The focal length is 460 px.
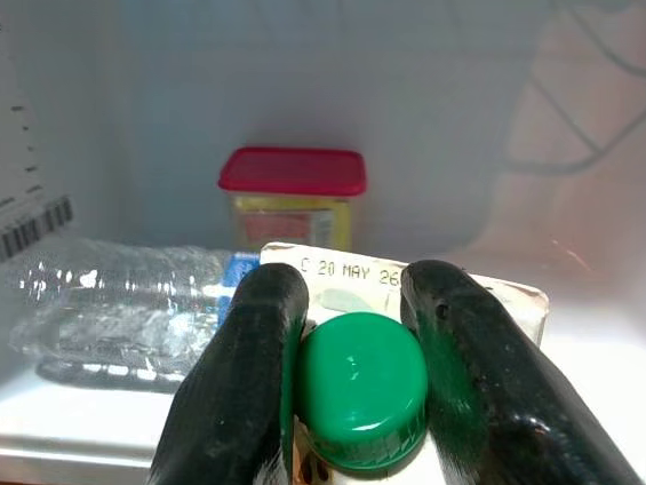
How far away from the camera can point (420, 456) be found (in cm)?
8.6

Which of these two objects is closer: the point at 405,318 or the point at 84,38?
the point at 405,318

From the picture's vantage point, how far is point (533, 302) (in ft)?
0.336

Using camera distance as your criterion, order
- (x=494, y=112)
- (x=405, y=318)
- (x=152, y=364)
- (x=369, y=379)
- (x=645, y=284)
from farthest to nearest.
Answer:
(x=494, y=112) > (x=645, y=284) > (x=152, y=364) > (x=405, y=318) > (x=369, y=379)

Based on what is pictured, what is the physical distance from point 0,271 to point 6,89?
8.7 cm

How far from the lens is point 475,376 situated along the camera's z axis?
6.3 centimetres

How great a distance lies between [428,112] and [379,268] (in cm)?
22.3

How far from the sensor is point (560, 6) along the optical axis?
0.914 feet

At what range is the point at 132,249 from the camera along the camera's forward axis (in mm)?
214

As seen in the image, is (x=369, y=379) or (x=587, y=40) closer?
(x=369, y=379)

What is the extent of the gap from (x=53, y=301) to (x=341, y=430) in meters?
0.190

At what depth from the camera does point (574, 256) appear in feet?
1.045

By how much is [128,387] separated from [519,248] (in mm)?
273

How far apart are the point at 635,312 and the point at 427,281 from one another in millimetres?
229

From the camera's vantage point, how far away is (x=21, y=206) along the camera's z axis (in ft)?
0.754

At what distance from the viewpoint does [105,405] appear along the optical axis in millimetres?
203

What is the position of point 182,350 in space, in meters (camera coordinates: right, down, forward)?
(-0.063, 0.048, 0.203)

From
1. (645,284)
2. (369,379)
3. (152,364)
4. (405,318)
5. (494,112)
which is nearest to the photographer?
(369,379)

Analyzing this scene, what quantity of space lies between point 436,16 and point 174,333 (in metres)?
0.240

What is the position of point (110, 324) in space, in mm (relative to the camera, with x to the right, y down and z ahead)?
(-99, 38, 210)

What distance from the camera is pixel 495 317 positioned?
0.232 ft

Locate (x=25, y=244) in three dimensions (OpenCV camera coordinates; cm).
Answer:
(-15.3, 0.1, 23.1)

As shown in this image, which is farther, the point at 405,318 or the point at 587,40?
the point at 587,40
